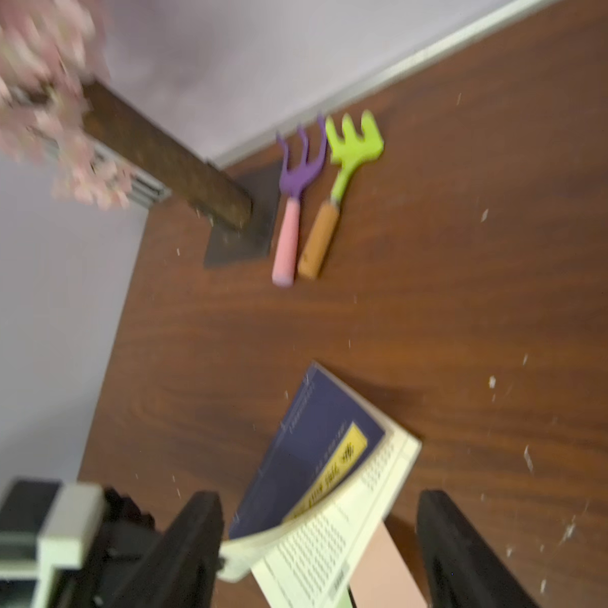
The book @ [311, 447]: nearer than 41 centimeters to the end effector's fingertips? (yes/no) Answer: Yes
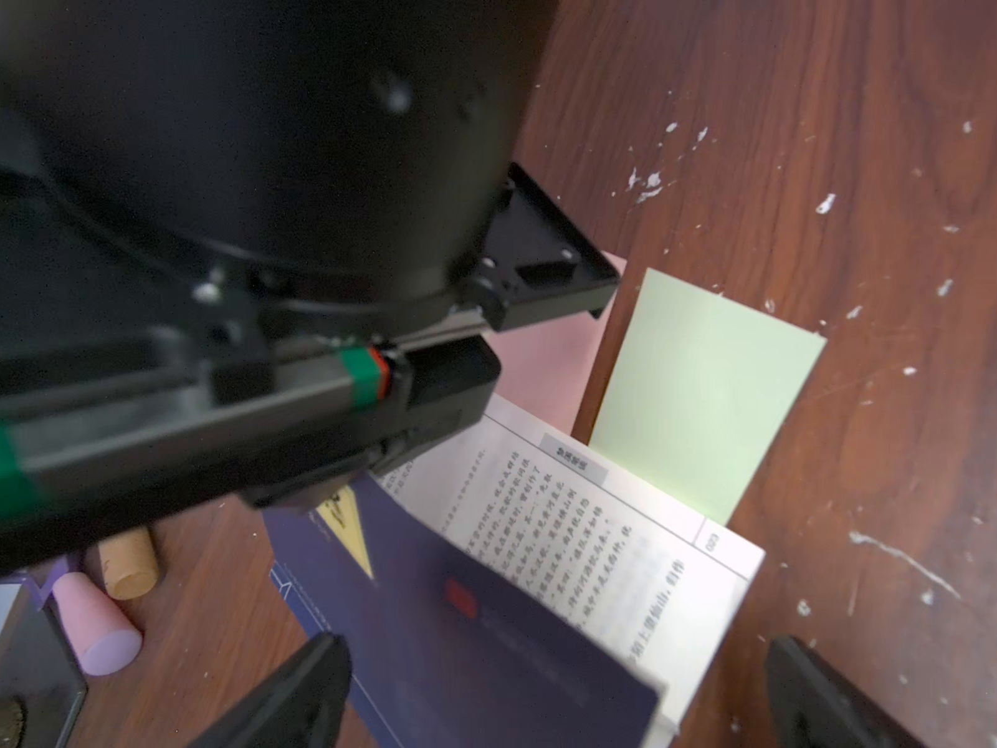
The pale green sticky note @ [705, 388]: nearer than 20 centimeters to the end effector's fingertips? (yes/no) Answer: Yes
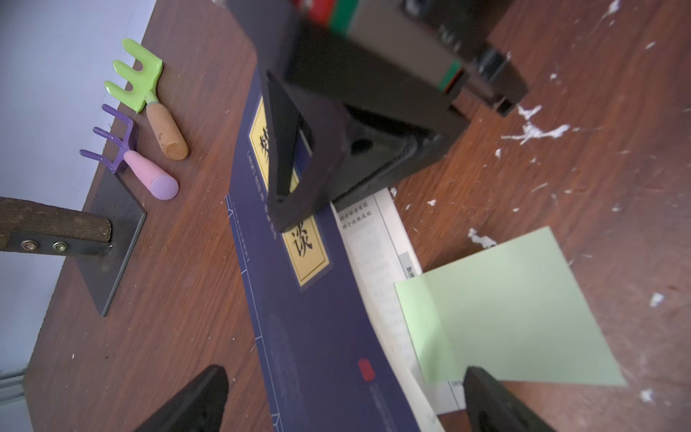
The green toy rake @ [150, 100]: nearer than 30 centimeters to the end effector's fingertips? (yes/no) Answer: No
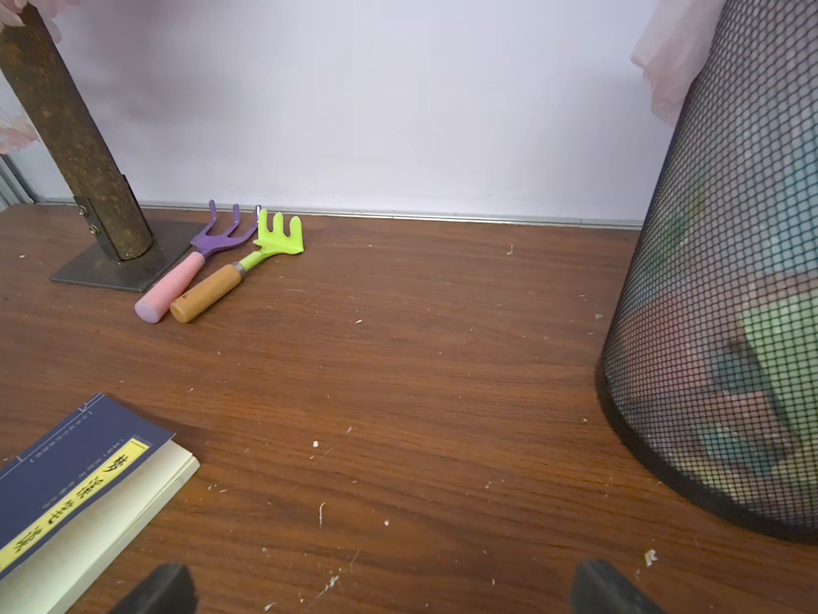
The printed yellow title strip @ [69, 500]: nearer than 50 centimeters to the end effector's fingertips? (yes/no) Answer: Yes
